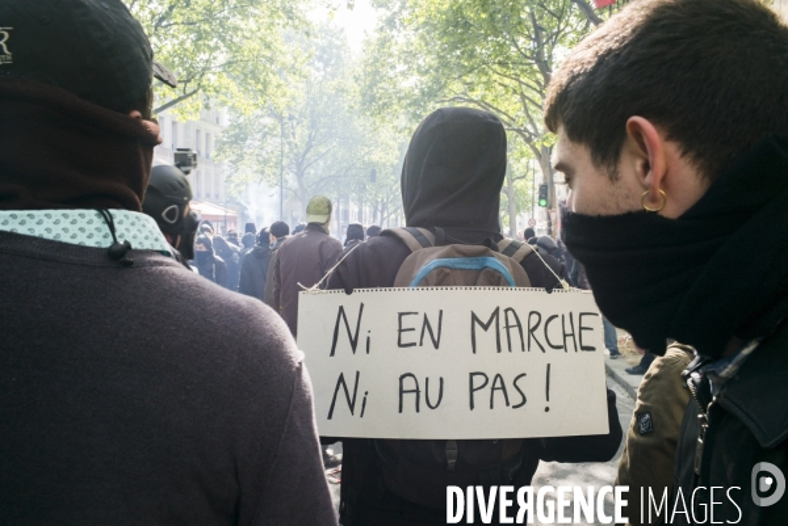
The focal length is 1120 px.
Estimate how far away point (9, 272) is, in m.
1.60
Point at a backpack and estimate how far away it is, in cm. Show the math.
Pixel: (451, 457)
Edges: (443, 506), (461, 244)
Size in pixels = √((461 - 443)² + (506 - 244)²) = 263 px
Physical size ≈ 54.7 cm
Depth = focal length · physical size / size in pixels = 1120 · 54.7 / 263 = 232.9 cm
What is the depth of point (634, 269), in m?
1.74
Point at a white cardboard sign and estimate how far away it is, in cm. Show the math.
Pixel: (453, 364)
Edges: (306, 358), (603, 369)
Size in pixels = √((603 - 306)² + (369 - 358)²) = 297 px
Physical size ≈ 61.7 cm
Depth = focal length · physical size / size in pixels = 1120 · 61.7 / 297 = 232.7 cm
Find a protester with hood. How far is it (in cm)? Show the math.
Pixel: (466, 218)
Edges: (435, 521), (455, 108)
Size in pixels = √((455 - 435)² + (521 - 108)²) = 413 px
Physical size ≈ 94.3 cm
Depth = focal length · physical size / size in pixels = 1120 · 94.3 / 413 = 255.7 cm
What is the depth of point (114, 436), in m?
1.59
